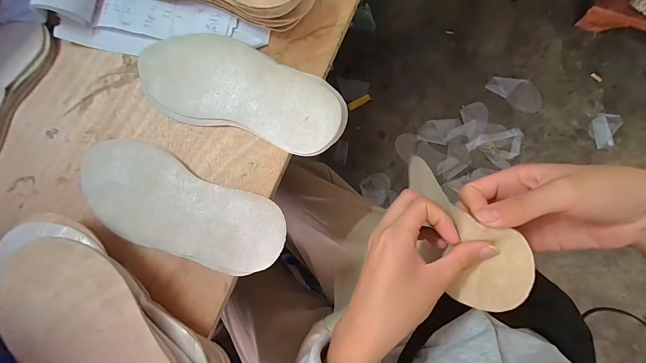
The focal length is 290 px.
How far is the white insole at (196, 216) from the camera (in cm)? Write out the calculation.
Edge pixels: (81, 164), (277, 257)
Real size ≈ 23.3 cm
Size in the image = √((277 − 81)² + (257 − 164)²) = 217 px
Depth = focal length × real size / size in the image = 290 × 23.3 / 217 = 31.1 cm
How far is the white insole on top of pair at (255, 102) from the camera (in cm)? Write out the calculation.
Edge pixels: (138, 60), (347, 119)
Real size ≈ 23.8 cm
Size in the image = √((347 − 138)² + (119 − 60)²) = 217 px
Depth = focal length × real size / size in the image = 290 × 23.8 / 217 = 31.8 cm
